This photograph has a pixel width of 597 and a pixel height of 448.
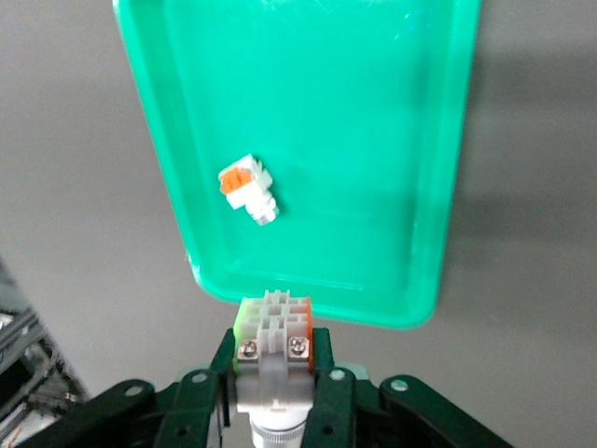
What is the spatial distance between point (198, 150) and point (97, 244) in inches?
9.49

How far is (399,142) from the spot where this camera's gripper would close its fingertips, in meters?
0.21

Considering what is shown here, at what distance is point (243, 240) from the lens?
0.41 metres

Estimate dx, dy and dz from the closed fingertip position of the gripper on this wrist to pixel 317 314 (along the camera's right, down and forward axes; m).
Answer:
(0.028, 0.031, 0.229)

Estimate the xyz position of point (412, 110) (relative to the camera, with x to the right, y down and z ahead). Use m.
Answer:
(0.087, -0.092, 0.282)

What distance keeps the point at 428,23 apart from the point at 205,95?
193 mm

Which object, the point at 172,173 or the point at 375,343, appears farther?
the point at 375,343

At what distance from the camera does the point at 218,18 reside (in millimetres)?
288

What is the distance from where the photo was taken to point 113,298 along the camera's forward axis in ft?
1.81

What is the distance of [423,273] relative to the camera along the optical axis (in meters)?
0.33

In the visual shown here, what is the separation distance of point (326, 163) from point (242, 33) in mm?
127

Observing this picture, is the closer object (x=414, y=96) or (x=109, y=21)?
(x=414, y=96)

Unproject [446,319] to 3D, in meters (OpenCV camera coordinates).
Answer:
(0.154, 0.097, 0.382)

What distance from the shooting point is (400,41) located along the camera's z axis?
0.26m

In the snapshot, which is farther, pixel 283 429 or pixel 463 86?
pixel 463 86

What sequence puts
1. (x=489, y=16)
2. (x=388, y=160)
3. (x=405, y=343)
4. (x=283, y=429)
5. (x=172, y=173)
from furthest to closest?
(x=405, y=343) > (x=172, y=173) > (x=388, y=160) > (x=489, y=16) > (x=283, y=429)

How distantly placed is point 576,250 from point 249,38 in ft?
1.06

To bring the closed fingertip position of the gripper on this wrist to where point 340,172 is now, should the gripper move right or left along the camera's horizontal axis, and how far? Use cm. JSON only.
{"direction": "right", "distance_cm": 4.5}

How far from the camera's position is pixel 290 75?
29.5 cm

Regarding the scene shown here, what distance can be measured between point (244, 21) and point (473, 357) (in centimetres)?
40.4

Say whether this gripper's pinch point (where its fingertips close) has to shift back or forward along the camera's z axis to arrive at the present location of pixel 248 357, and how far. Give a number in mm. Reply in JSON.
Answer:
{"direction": "back", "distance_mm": 31}

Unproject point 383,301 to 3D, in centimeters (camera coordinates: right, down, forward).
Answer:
(8.7, 7.8, 37.9)

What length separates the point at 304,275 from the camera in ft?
1.34

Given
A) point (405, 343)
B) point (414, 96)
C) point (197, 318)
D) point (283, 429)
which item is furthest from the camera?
point (197, 318)

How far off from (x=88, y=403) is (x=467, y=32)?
0.27 metres

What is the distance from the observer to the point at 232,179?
33.0 centimetres

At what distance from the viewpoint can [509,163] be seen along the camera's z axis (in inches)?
11.11
